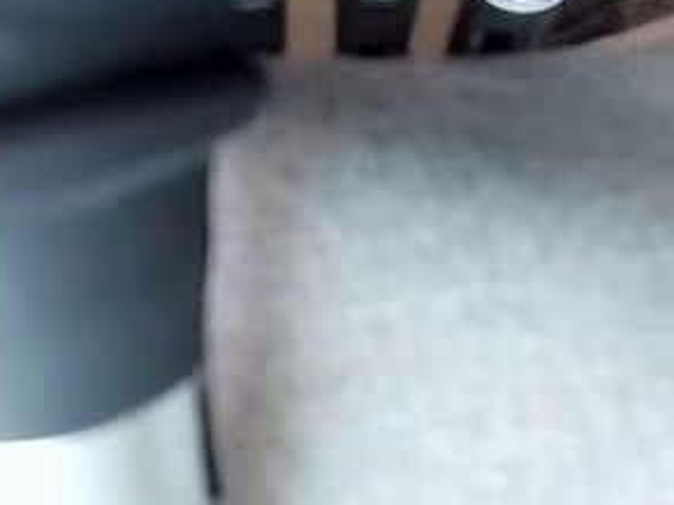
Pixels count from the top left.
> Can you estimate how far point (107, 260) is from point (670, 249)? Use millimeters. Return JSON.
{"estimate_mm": 90}
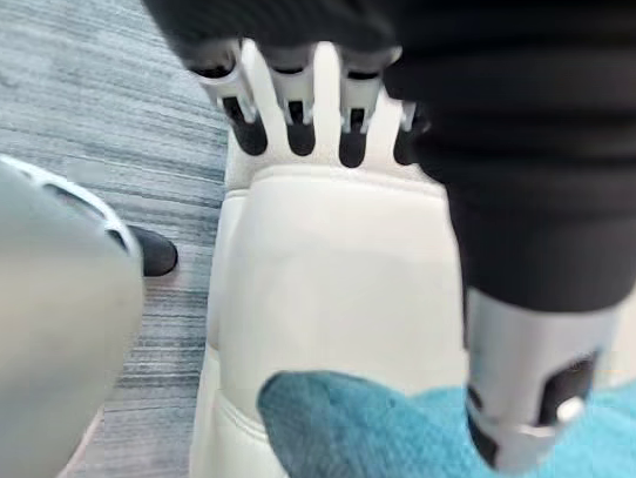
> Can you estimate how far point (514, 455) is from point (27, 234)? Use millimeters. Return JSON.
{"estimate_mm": 223}
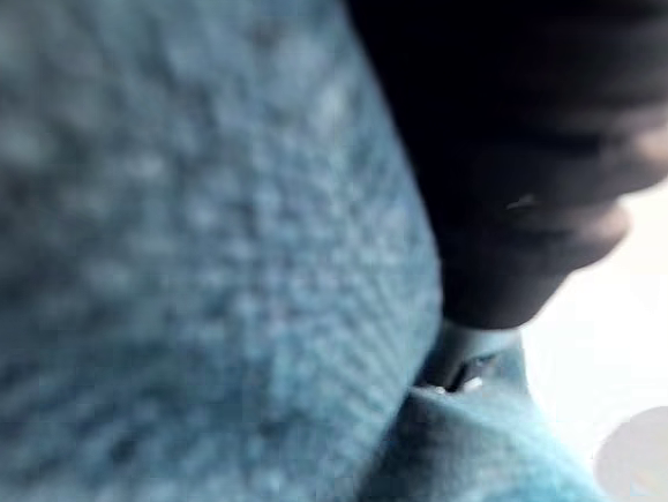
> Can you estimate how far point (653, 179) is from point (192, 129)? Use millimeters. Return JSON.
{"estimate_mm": 80}
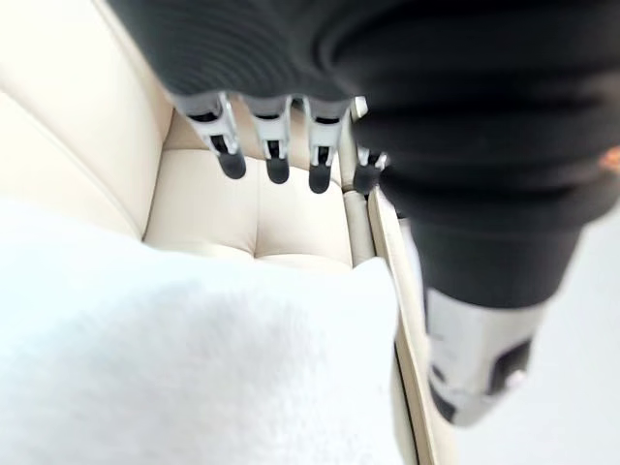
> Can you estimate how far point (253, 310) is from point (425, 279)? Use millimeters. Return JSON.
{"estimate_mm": 58}
